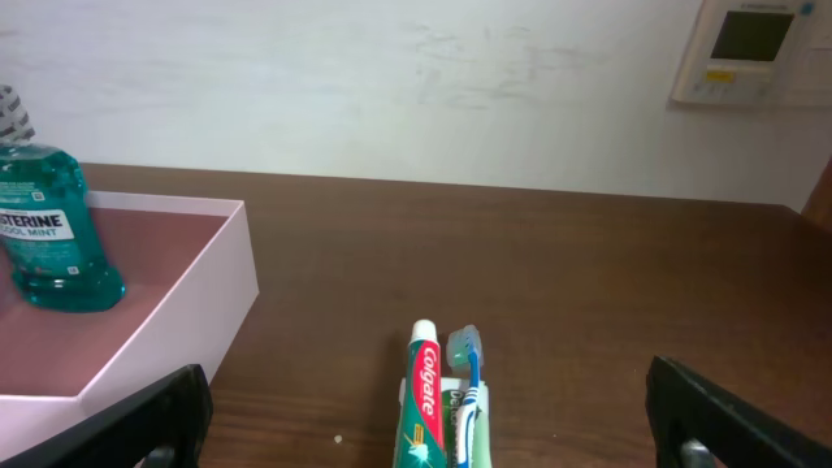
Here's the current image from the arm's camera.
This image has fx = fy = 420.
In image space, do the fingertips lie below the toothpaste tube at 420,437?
no
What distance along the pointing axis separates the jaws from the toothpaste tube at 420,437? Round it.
8 centimetres
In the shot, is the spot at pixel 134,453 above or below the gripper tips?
below
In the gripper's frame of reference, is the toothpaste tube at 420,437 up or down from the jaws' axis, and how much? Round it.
12 centimetres down
